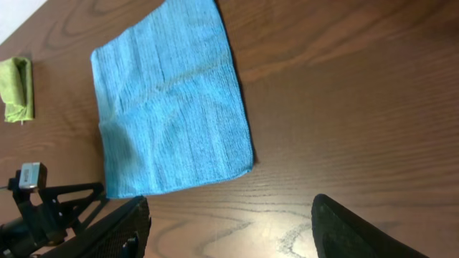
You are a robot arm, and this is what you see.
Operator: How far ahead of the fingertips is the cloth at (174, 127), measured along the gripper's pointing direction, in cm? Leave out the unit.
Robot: 26.1
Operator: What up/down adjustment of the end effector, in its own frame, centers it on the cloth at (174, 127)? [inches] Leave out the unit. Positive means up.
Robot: -3.2
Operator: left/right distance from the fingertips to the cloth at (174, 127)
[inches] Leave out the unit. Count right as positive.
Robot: -3.3
